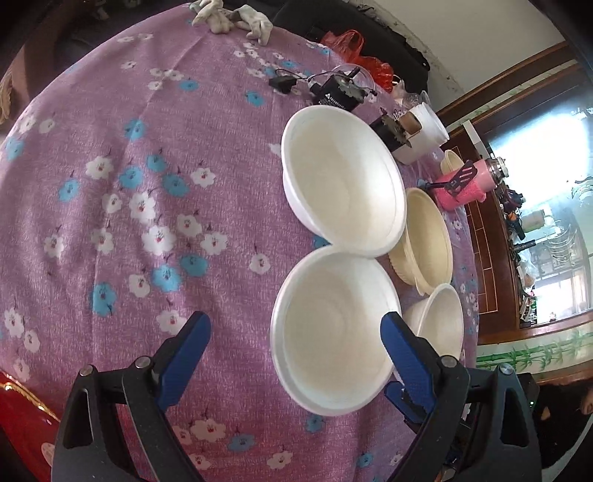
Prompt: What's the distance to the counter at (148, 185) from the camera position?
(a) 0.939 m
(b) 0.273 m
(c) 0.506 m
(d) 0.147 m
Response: d

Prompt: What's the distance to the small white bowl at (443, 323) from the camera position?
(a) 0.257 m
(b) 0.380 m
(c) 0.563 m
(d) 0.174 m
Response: a

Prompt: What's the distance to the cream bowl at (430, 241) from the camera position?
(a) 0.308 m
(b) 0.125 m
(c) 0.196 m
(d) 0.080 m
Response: a

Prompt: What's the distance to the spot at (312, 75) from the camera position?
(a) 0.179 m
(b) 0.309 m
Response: b

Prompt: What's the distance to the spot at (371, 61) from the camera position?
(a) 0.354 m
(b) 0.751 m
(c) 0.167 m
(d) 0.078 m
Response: b

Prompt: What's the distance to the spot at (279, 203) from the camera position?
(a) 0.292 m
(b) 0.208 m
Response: b

